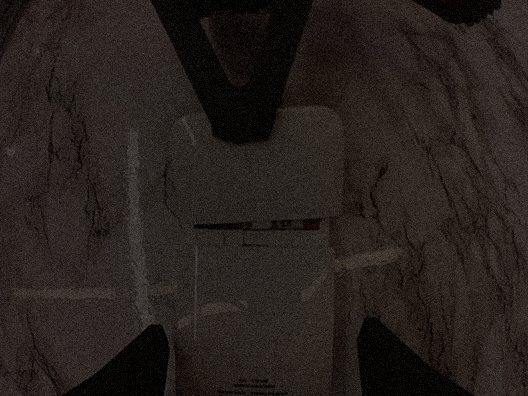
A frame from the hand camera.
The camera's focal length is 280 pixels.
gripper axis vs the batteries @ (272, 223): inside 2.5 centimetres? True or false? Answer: false
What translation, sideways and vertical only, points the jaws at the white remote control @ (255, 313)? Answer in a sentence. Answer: The offset is 0.3 centimetres left and 1.3 centimetres up.
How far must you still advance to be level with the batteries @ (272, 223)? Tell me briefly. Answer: Roughly 2.1 centimetres ahead of the tips.
